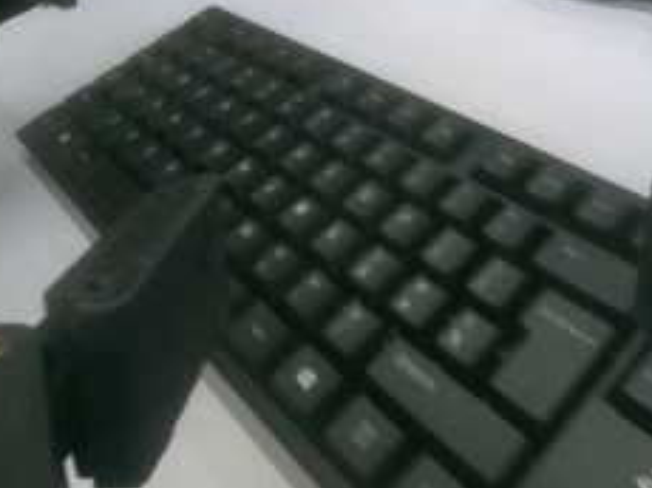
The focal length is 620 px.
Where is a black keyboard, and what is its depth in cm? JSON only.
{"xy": [437, 361], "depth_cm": 17.4}
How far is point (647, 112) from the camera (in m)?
0.25
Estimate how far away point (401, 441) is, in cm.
15.7
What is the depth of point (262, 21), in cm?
37.1
